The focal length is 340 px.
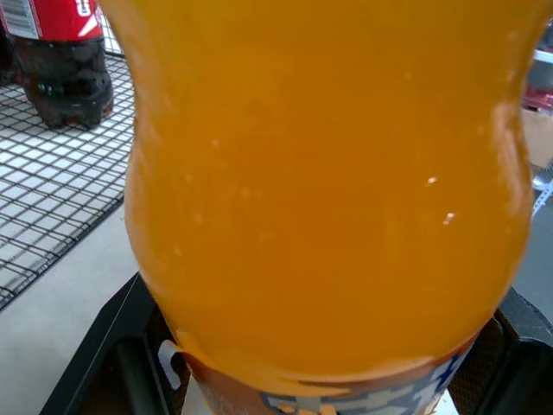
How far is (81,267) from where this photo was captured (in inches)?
6.70

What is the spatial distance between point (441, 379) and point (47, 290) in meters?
0.167

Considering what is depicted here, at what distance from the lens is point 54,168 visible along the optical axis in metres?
0.231

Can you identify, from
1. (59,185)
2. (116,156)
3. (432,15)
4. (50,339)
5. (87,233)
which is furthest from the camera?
(116,156)

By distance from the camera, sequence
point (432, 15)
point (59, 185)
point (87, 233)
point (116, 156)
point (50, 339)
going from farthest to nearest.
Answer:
1. point (116, 156)
2. point (59, 185)
3. point (87, 233)
4. point (50, 339)
5. point (432, 15)

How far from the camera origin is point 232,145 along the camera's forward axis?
47 mm

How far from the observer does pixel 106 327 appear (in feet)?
0.203

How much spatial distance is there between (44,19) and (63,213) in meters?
0.126

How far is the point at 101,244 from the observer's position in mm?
184

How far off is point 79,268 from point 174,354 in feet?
0.437

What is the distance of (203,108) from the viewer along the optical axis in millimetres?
47

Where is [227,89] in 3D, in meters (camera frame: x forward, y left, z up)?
(0.045, 0.006, 0.016)

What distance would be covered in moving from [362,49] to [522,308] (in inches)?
2.20

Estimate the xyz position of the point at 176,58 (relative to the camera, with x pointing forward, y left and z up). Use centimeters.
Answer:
(4.7, 1.4, 2.1)

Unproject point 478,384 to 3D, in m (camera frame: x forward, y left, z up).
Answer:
(0.066, -0.040, -0.034)

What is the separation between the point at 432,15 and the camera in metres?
0.040

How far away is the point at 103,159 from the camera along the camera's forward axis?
24.6cm

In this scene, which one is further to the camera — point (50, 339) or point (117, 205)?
point (117, 205)

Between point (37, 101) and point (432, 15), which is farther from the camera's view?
point (37, 101)

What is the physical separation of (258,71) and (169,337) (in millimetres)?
51

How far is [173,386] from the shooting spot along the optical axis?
0.066m

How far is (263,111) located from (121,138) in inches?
10.25
